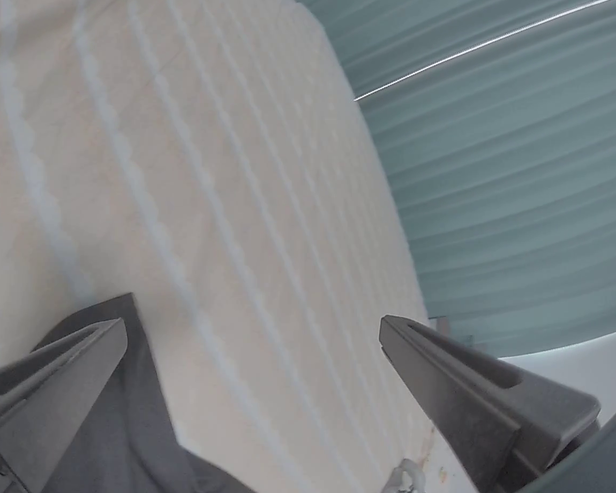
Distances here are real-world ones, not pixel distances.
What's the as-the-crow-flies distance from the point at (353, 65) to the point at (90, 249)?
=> 1404 millimetres
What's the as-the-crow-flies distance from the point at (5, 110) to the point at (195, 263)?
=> 198 millimetres
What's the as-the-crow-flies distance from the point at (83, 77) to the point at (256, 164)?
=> 231 millimetres
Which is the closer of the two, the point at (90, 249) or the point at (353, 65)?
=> the point at (90, 249)
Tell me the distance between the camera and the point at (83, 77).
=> 150 millimetres
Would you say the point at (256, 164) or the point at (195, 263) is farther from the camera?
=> the point at (256, 164)
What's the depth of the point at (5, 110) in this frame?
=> 99 millimetres
